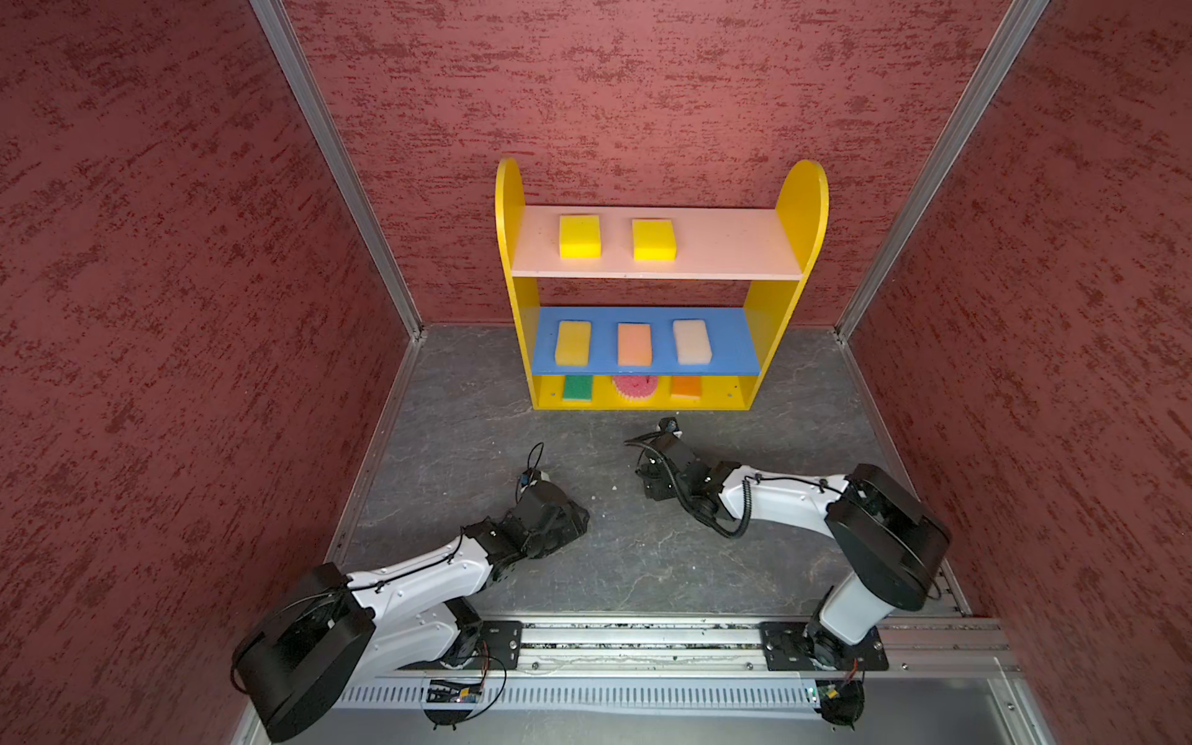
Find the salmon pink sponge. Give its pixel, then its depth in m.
(634, 339), 0.983 m
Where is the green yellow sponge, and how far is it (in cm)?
(577, 387), 107.1 cm
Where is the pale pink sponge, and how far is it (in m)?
(693, 340), 0.991 m
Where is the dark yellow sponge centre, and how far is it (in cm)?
(573, 346), 98.0 cm
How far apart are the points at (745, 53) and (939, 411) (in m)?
0.784
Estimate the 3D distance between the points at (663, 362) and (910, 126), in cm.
66.2
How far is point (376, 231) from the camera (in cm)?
102.9
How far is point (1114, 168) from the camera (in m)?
0.609
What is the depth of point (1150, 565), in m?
0.561
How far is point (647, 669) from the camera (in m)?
0.736
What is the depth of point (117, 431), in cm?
51.2
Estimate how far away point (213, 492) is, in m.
0.634
